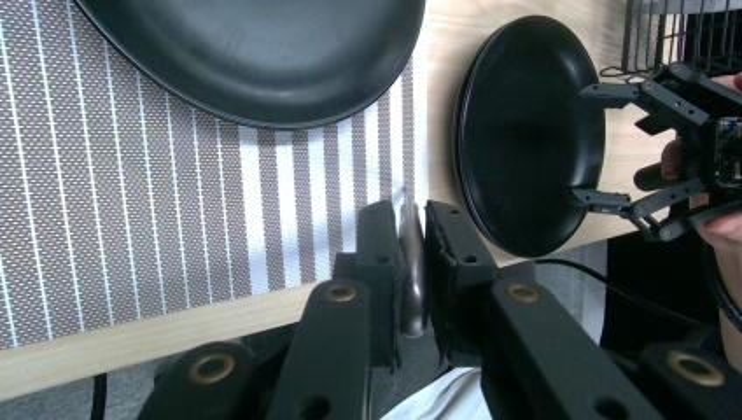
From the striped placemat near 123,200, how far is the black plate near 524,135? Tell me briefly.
That's roughly 325 millimetres.

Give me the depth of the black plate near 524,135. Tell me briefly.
Somewhere near 358 millimetres.

